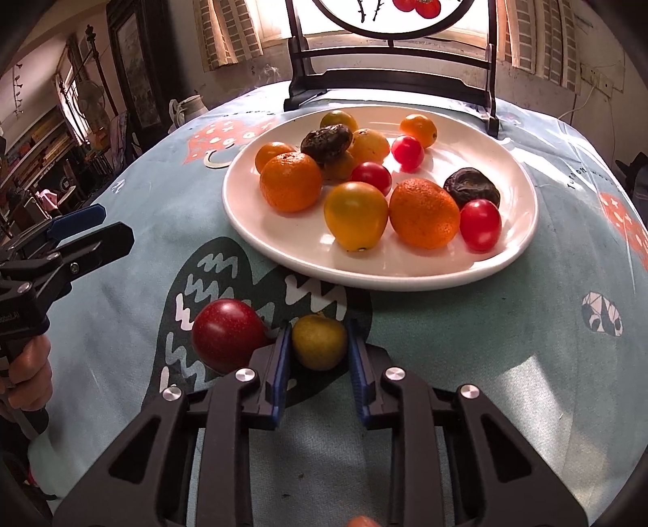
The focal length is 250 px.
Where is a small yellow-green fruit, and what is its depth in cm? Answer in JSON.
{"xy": [320, 343], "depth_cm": 10.5}
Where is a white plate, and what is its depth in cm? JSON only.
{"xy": [405, 280], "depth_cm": 10.0}
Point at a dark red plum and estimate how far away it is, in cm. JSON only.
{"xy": [227, 335], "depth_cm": 10.0}
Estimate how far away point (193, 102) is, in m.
0.752
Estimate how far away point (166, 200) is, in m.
0.241
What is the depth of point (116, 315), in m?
0.155
